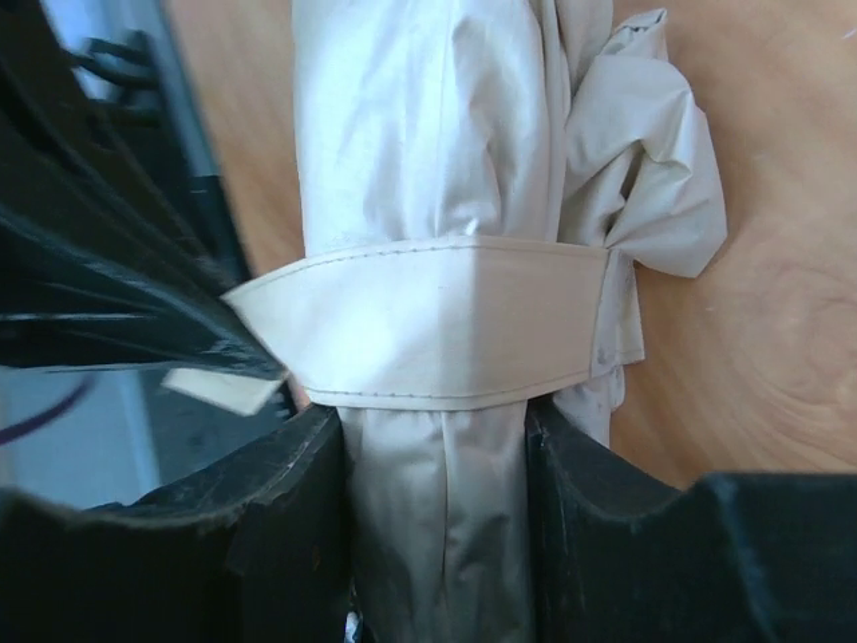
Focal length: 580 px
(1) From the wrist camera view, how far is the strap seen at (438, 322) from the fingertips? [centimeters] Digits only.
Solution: 5.1
